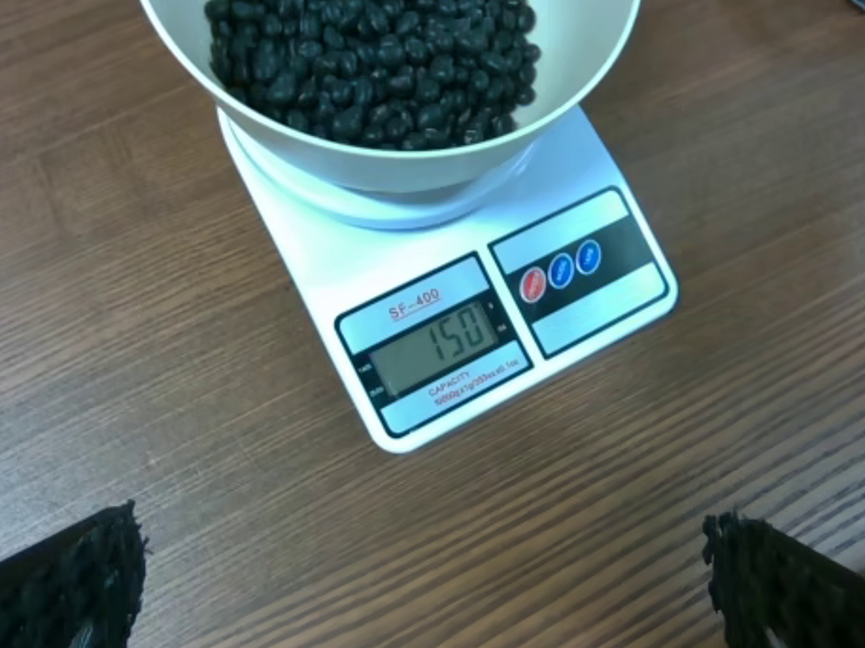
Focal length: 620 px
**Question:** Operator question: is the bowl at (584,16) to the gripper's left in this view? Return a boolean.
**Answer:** false

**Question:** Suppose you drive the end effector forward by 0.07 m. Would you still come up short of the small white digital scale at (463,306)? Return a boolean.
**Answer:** true

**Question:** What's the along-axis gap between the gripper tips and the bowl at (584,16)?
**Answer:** The bowl at (584,16) lies ahead of the gripper tips, along the gripper axis, by 7.5 in.

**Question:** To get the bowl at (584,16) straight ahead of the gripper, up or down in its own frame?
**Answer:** To aim directly at the bowl at (584,16), the end effector must shift, in its own frame, up.

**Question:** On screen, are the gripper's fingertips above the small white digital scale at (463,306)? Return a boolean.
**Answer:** False.

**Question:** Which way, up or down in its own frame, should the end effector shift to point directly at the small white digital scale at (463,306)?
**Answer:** In gripper coordinates, pointing straight at the small white digital scale at (463,306) requires the gripper to move down.

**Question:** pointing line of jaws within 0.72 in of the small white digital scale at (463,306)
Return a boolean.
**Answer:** false

